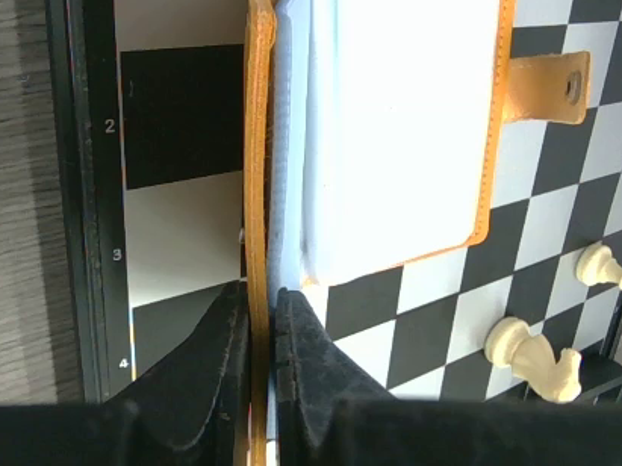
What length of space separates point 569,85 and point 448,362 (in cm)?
13.6

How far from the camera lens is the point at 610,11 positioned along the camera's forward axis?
10.40 inches

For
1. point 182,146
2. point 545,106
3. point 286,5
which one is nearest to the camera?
point 286,5

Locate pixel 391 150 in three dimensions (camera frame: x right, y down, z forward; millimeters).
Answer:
(23, -24, 192)

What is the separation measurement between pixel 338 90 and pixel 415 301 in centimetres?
11.4

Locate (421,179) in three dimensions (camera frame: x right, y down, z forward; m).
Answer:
(0.034, -0.017, 0.205)

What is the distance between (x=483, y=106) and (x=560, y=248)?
131mm

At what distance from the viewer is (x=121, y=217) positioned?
16.8 cm

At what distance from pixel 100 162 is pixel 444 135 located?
104 millimetres

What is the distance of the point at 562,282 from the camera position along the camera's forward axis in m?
0.328

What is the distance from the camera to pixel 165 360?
9.6cm

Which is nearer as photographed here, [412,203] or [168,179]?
[168,179]

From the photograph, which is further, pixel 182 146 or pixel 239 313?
pixel 182 146

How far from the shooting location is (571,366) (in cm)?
28.8

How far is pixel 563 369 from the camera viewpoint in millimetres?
290

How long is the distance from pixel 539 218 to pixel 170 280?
17.6cm

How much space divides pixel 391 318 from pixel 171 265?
10.2 centimetres

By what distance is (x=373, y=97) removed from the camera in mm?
180

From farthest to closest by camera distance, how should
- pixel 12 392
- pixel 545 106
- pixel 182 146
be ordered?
pixel 545 106 > pixel 12 392 > pixel 182 146

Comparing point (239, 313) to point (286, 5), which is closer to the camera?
point (239, 313)

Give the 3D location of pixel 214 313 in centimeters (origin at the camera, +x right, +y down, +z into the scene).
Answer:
(-1.8, 1.5, 12.0)

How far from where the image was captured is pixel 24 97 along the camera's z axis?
0.161 metres

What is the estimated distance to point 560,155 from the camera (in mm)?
282
